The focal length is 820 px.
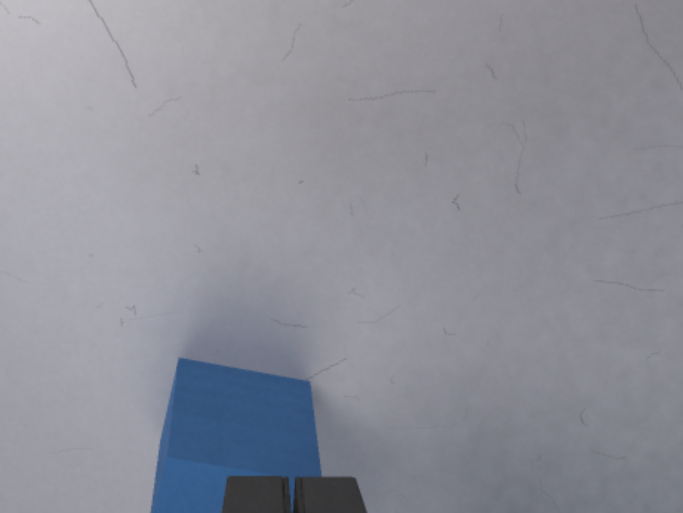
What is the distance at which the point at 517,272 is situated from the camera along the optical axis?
0.19 metres

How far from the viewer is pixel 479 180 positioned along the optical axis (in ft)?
0.60

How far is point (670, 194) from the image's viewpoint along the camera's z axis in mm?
188

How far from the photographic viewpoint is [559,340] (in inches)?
8.00

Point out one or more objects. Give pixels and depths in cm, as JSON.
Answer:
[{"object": "block", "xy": [222, 444], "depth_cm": 17.1}]

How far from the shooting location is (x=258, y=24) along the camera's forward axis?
161mm

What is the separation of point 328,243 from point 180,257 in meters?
0.03

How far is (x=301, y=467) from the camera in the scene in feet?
0.56

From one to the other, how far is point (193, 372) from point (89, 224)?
1.67 inches

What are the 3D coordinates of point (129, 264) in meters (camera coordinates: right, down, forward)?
(-0.048, 0.002, 0.182)

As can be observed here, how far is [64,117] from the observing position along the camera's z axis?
0.17 m

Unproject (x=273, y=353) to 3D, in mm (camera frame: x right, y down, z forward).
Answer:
(-17, 23, 197)

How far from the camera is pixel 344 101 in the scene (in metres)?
0.17

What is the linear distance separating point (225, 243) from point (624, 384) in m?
0.11
